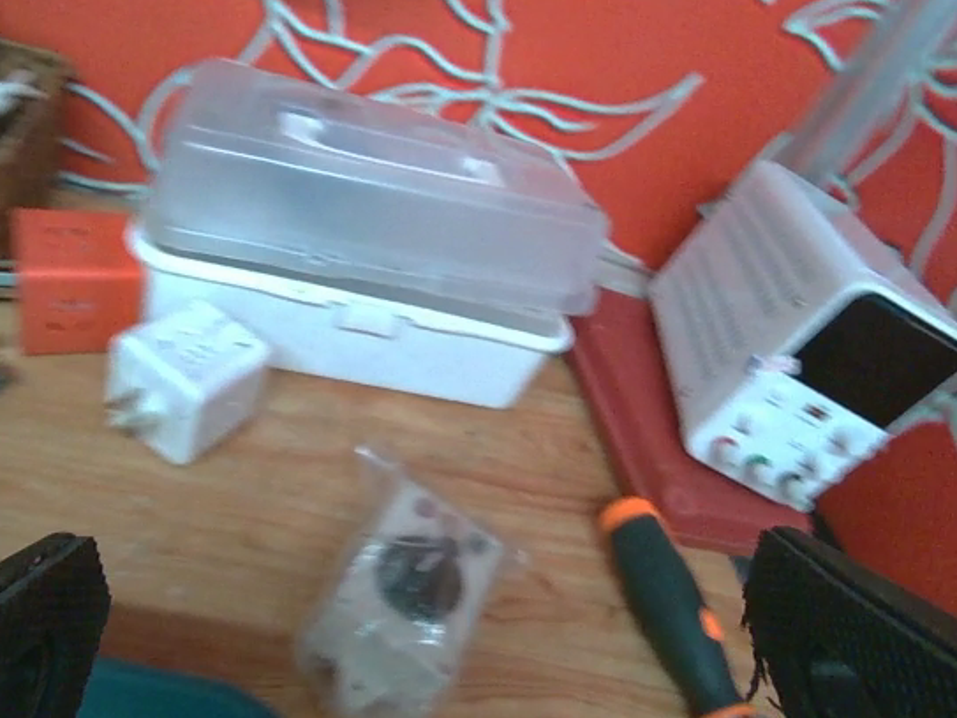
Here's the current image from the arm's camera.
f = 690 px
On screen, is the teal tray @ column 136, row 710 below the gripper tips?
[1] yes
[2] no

1

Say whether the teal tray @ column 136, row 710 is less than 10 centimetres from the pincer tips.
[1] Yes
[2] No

2

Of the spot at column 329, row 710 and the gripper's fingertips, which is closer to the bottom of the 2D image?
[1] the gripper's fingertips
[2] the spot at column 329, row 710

2

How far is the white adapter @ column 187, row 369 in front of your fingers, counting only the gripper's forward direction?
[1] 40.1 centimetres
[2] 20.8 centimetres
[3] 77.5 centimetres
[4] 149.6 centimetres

2

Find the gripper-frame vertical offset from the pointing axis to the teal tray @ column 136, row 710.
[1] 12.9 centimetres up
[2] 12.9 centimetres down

2

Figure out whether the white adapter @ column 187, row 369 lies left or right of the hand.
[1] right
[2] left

2

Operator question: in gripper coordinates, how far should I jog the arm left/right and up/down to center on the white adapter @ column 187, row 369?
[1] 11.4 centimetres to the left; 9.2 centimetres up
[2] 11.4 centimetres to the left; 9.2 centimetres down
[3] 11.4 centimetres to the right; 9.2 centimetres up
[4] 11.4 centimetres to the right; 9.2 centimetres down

2

